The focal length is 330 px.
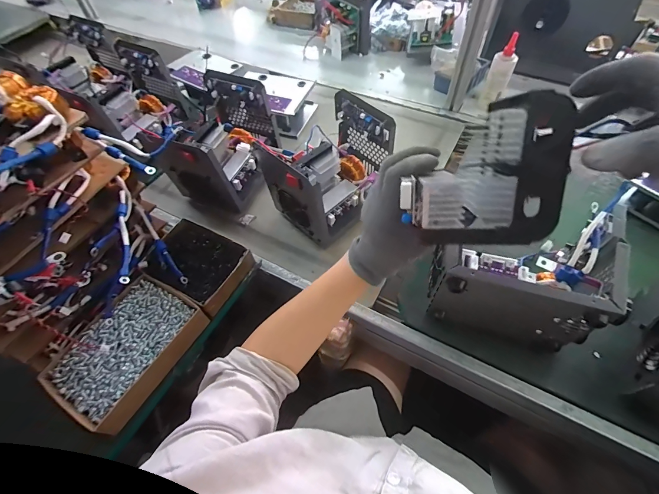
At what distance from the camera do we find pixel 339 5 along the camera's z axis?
40.30 inches

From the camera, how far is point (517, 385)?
1.589 feet

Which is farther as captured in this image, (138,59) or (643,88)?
(138,59)

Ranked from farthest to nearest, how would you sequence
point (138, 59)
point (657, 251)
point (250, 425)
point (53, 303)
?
point (138, 59), point (657, 251), point (53, 303), point (250, 425)

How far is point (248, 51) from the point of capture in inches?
57.87

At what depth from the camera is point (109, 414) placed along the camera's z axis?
457 mm

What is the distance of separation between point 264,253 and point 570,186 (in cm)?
65.7

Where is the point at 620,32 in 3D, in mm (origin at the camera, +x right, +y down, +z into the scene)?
(744, -549, 838)

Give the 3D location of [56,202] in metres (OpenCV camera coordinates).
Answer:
(-0.375, -0.061, 0.449)

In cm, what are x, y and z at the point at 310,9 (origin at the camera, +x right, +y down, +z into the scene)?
(-7.5, -96.2, 133.0)

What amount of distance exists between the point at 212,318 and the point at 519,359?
50.0 centimetres

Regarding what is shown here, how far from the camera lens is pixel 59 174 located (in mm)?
446

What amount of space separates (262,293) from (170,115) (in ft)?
1.717

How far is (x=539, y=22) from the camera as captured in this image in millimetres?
862

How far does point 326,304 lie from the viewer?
15.41 inches

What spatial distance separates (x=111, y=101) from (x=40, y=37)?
3.660 feet

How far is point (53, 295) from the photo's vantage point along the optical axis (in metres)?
0.490

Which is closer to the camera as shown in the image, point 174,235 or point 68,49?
point 174,235

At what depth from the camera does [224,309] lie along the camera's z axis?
0.604 metres

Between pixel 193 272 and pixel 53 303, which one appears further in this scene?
pixel 193 272

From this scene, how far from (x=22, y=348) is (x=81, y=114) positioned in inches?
13.90

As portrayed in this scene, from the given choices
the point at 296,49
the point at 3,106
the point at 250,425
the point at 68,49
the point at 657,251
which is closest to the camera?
the point at 250,425

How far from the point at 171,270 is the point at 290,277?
208mm
